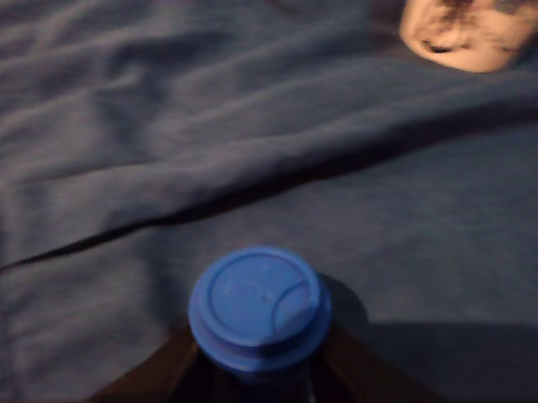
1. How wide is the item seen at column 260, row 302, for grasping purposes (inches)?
Approx. 1.3in.
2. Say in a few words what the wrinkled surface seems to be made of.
Fabric
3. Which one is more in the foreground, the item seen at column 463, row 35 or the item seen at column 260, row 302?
The item seen at column 260, row 302.
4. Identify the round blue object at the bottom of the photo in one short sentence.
It looks like a round blue lid or cap, probably on top of a container.
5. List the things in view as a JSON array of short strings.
["round blue lid or cap", "wrinkled blue cloth", "pale object with dark markings", "dark gripper fingers"]
